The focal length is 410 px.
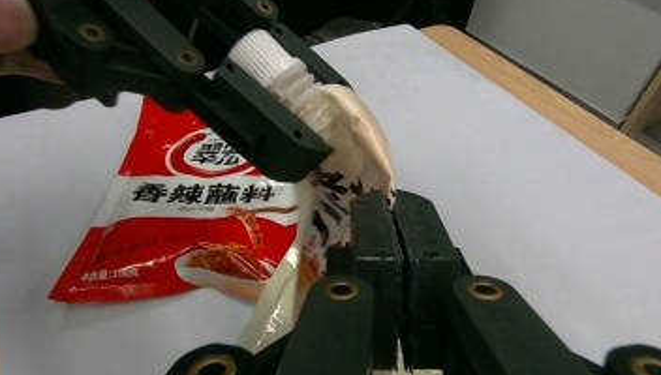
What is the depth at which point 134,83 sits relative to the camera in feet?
0.38

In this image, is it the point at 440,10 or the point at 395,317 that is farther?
the point at 440,10

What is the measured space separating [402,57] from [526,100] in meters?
0.16

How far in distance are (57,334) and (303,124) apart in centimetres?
23.9

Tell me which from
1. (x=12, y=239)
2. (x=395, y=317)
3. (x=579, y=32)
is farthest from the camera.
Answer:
(x=579, y=32)

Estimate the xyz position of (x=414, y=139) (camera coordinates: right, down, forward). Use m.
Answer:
(0.083, -0.047, 0.399)

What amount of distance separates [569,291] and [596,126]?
0.26 metres

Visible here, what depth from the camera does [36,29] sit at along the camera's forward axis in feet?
0.36

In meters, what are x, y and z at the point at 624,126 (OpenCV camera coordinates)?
(0.986, -0.206, 1.313)

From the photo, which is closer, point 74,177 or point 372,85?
point 74,177

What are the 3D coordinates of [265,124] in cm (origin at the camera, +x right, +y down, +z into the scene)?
(-1.9, -1.8, 12.2)

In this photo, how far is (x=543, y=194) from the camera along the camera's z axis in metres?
0.35

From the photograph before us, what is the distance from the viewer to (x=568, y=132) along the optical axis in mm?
440

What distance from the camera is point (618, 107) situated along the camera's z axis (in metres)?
1.30

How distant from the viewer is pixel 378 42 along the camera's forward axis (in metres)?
0.53

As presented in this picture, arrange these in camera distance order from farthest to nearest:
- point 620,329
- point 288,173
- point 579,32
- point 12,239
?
point 579,32, point 12,239, point 620,329, point 288,173

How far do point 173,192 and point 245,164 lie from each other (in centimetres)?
6.3

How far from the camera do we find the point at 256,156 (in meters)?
0.13

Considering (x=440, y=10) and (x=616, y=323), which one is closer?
(x=616, y=323)

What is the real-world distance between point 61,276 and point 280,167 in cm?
22.5

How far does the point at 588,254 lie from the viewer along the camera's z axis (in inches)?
12.03

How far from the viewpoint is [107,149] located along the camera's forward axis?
381 millimetres

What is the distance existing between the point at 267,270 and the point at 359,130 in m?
0.19
